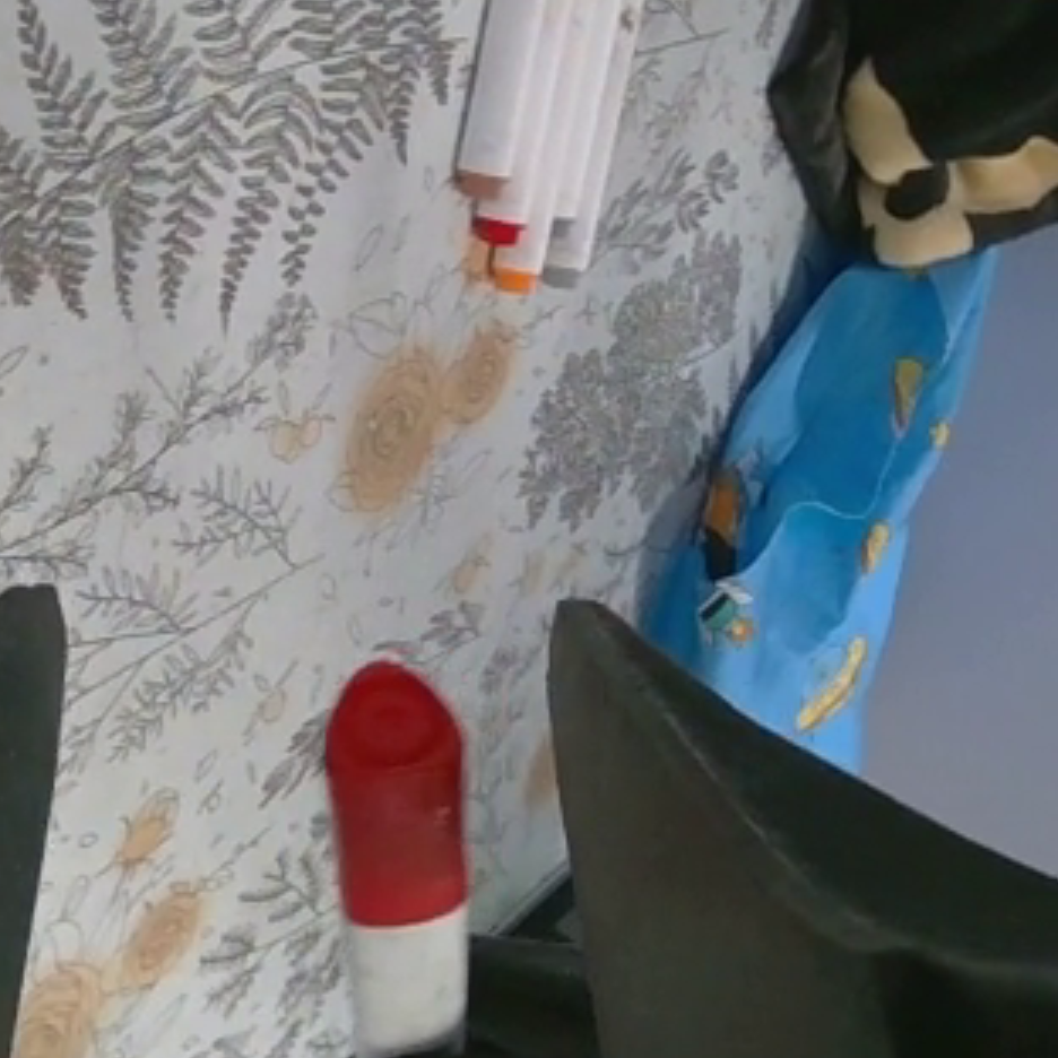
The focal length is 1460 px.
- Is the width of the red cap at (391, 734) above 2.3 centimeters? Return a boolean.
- false
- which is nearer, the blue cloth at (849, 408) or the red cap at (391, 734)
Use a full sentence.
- Looking at the blue cloth at (849, 408) and the red cap at (391, 734), what sits nearer the lens is the red cap.
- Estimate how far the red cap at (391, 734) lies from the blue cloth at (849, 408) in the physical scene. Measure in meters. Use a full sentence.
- A string stretched from the blue cloth at (849, 408) to the red cap at (391, 734) would measure 0.508 meters.
